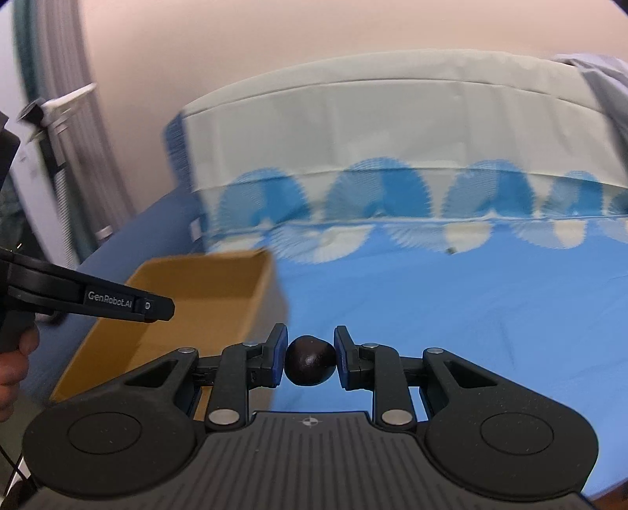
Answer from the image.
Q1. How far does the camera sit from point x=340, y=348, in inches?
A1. 4.5 in

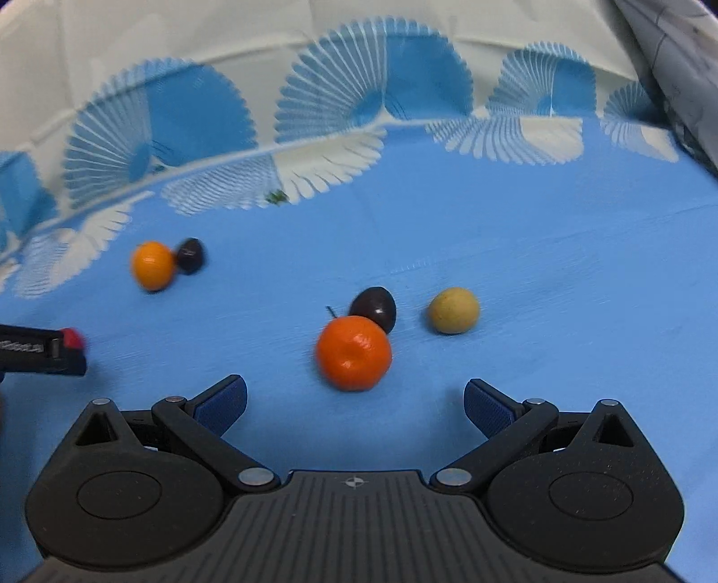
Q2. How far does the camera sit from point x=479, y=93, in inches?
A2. 15.1 in

